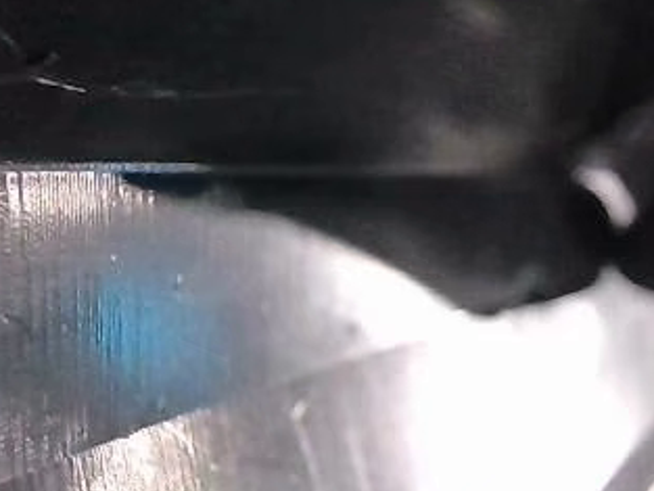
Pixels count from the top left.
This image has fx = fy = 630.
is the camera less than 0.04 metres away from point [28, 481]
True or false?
false
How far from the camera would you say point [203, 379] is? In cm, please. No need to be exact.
about 8 centimetres
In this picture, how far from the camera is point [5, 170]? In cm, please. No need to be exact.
about 7 centimetres
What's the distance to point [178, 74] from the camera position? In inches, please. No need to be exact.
about 3 inches
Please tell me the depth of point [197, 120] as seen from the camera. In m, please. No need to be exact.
about 0.08 metres
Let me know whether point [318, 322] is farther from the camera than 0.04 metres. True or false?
true
